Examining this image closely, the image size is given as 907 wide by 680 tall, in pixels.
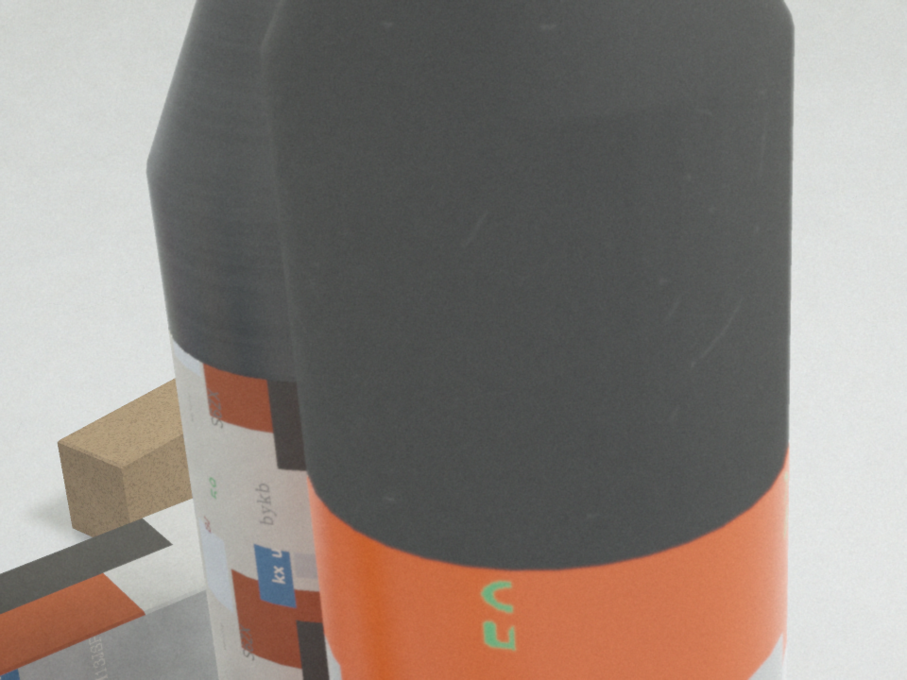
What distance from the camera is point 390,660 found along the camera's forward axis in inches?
13.24

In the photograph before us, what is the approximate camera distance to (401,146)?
287mm

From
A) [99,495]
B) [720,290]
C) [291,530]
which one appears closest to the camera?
[720,290]

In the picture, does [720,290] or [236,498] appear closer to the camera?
[720,290]

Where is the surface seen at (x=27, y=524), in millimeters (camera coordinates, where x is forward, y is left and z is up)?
(641, 141, -61)

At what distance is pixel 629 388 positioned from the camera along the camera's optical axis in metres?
0.302

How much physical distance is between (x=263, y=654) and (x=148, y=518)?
0.142 meters

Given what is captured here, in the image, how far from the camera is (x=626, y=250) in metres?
0.292

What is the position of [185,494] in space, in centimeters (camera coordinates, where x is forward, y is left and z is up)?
(62.8, 8.7, -5.0)

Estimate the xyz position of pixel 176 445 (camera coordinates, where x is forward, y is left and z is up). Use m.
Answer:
(0.620, 0.089, -0.034)

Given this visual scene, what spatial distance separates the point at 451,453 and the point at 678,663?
2.25 inches

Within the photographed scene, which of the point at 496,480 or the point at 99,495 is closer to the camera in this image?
the point at 496,480

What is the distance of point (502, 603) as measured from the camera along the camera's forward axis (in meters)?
0.319

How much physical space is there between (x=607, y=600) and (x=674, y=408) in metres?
0.035

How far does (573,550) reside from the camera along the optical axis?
12.33 inches

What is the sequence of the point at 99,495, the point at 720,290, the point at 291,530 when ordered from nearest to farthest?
1. the point at 720,290
2. the point at 291,530
3. the point at 99,495

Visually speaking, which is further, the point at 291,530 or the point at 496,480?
the point at 291,530

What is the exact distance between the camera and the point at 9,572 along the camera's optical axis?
0.541 m

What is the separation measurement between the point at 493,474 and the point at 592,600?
0.094ft

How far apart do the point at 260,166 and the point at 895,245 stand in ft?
1.556

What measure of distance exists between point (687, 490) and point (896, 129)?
63.6 cm

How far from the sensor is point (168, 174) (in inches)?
15.38

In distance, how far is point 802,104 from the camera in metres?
0.955
